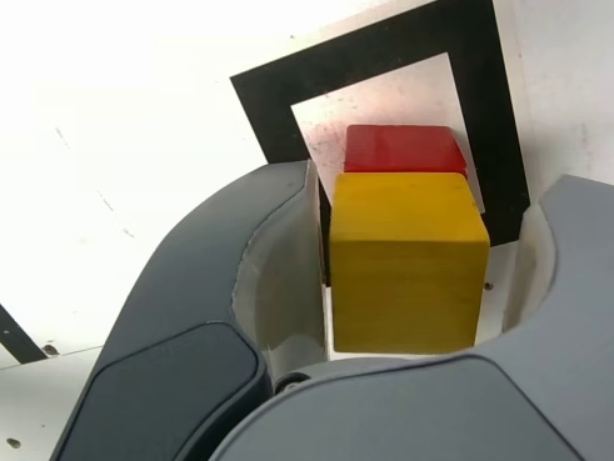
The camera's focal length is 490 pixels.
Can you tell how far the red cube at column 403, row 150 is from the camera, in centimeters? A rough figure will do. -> Roughly 17 cm
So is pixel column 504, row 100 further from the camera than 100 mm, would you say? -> Yep
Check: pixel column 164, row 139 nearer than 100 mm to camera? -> Nope
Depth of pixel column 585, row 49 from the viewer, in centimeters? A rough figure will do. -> Roughly 17 cm
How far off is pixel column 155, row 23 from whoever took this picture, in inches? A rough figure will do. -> Roughly 7 in
